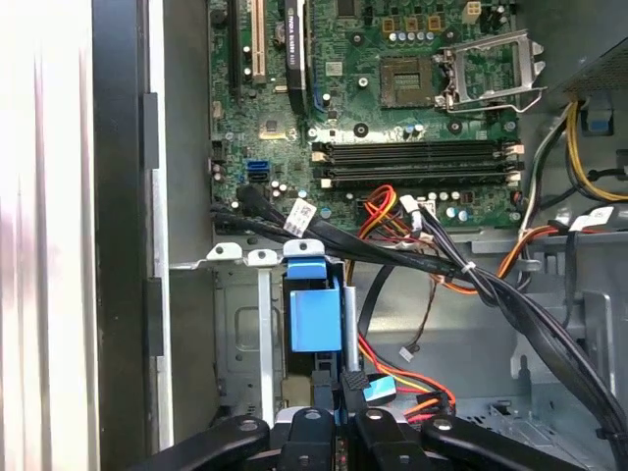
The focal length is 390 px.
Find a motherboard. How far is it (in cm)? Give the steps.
Location: (332, 108)
Edges: (211, 115), (516, 115)
Apparent size = 516 - 211 = 305 px
True size ≈ 24.1 cm
Depth = focal length * true size / apparent size = 390 * 24.1 / 305 = 30.8 cm
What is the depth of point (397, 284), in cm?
32.3
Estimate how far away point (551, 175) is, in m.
0.314
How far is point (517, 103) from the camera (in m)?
0.295
